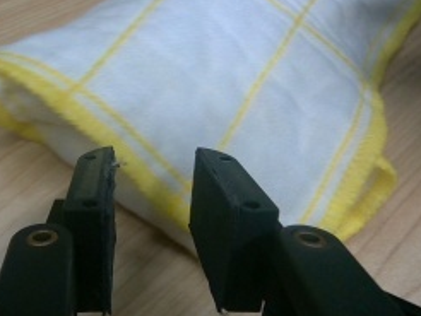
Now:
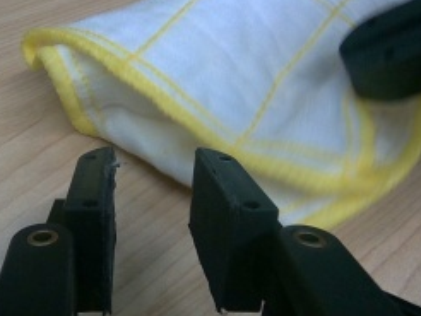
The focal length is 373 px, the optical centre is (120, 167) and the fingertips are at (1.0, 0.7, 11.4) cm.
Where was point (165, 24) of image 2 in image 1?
[112, 45]
